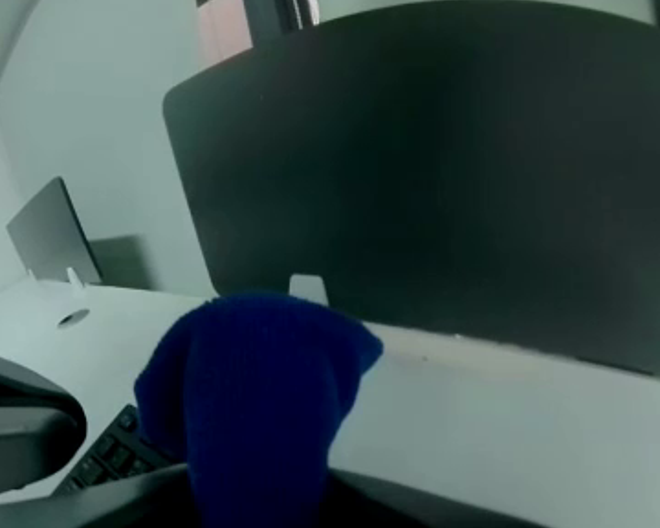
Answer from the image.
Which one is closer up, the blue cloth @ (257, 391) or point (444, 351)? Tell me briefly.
The blue cloth @ (257, 391).
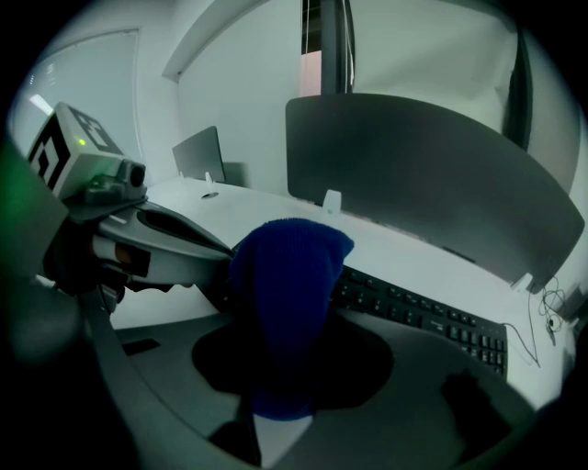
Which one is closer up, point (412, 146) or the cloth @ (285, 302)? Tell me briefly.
The cloth @ (285, 302).
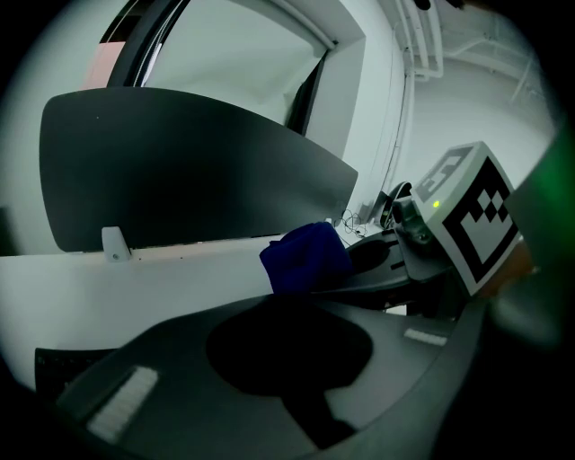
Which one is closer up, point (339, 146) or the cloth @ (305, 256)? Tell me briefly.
The cloth @ (305, 256).
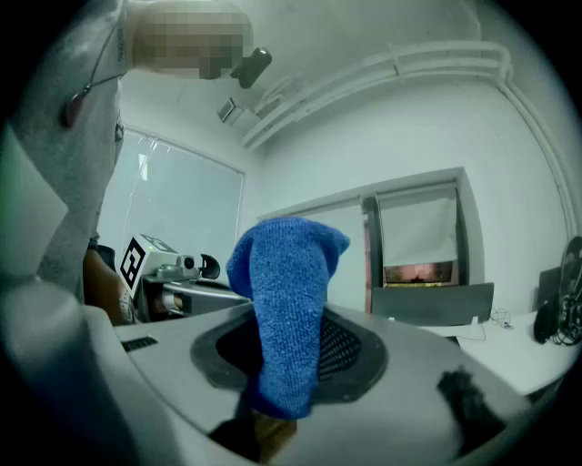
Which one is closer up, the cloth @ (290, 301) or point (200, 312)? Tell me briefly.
The cloth @ (290, 301).
